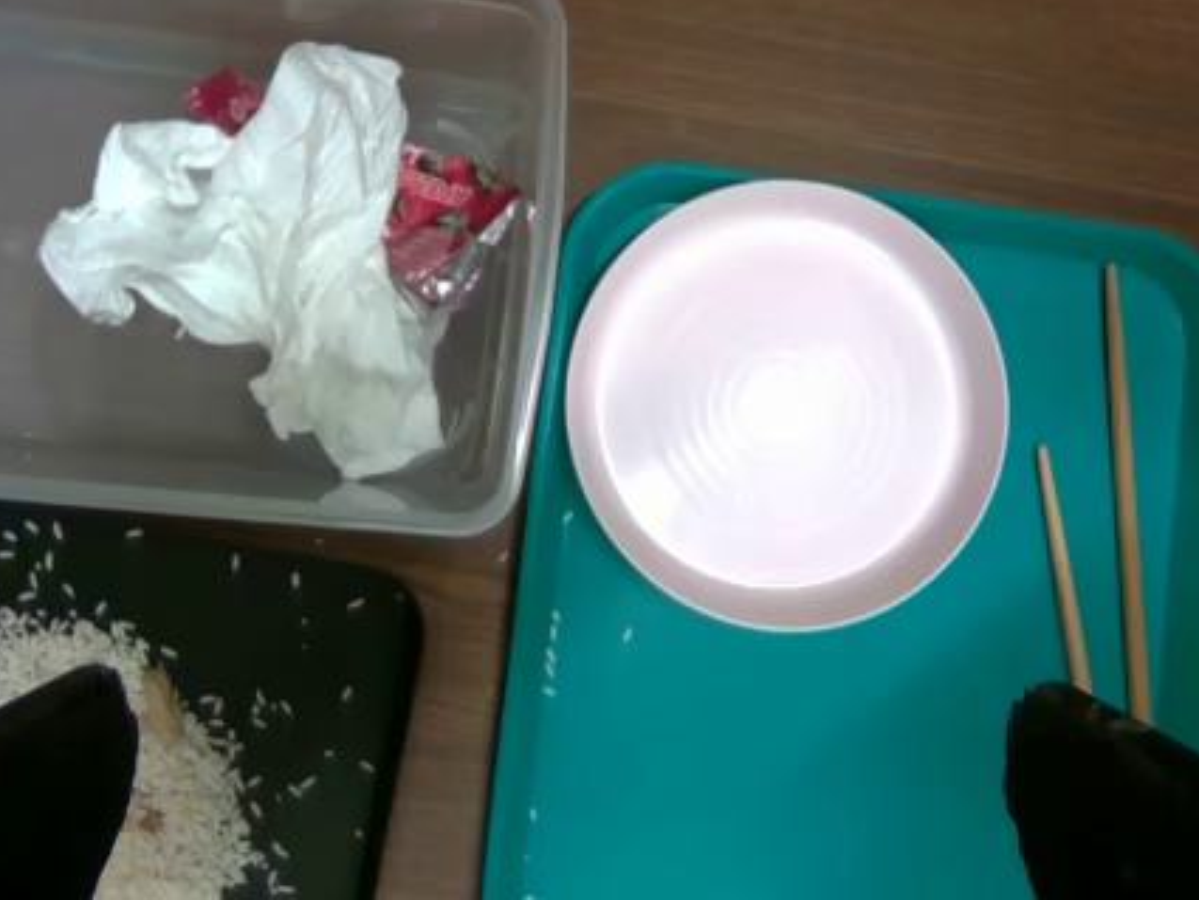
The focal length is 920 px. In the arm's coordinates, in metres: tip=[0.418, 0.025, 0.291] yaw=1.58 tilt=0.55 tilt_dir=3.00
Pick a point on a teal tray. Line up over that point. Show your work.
Teal tray: pixel (737, 763)
Going straight down, the gripper lands at: (508, 532)
Error right in the image ≈ 0.098 m
Error up in the image ≈ -0.097 m
Image right, in the arm's axes = (cos(yaw), sin(yaw)) = (cos(1.58), sin(1.58)) = (-0.009, 1.000)
Image up, in the arm's axes = (-sin(yaw), cos(yaw)) = (-1.000, -0.009)
Move = error right · image right + error up · image up = 0.098 · (-0.009, 1.000) + (-0.097) · (-1.000, -0.009) = (0.096, 0.099) m
Goal = tip + move = (0.418, 0.025) + (0.096, 0.099) = (0.514, 0.124) m
Length of the move = √(0.096² + 0.099²) = 0.138 m
Lined up to begin with (within 0.02 m)? 0.138 ≥ 0.02, so no
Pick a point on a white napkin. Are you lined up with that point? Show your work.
White napkin: pixel (229, 224)
Going straight down, the gripper lands at: (508, 532)
Error right in the image ≈ -0.108 m
Error up in the image ≈ 0.117 m
Image right, in the arm's axes = (cos(yaw), sin(yaw)) = (cos(1.58), sin(1.58)) = (-0.009, 1.000)
Image up, in the arm's axes = (-sin(yaw), cos(yaw)) = (-1.000, -0.009)
Move = error right · image right + error up · image up = -0.108 · (-0.009, 1.000) + 0.117 · (-1.000, -0.009) = (-0.116, -0.109) m
Goal = tip + move = (0.418, 0.025) + (-0.116, -0.109) = (0.302, -0.084) m
Length of the move = √((-0.116)² + (-0.109)²) = 0.159 m
Lined up (within 0.02 m)? 0.159 ≥ 0.02, so no
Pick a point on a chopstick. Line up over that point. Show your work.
Chopstick: pixel (1045, 472)
Going straight down, the gripper lands at: (508, 532)
Error right in the image ≈ 0.236 m
Error up in the image ≈ 0.027 m
Image right, in the arm's axes = (cos(yaw), sin(yaw)) = (cos(1.58), sin(1.58)) = (-0.009, 1.000)
Image up, in the arm's axes = (-sin(yaw), cos(yaw)) = (-1.000, -0.009)
Move = error right · image right + error up · image up = 0.236 · (-0.009, 1.000) + 0.027 · (-1.000, -0.009) = (-0.029, 0.236) m
Goal = tip + move = (0.418, 0.025) + (-0.029, 0.236) = (0.389, 0.261) m
Length of the move = √((-0.029)² + 0.236²) = 0.238 m
Lined up to begin with (within 0.02 m)? 0.238 ≥ 0.02, so no
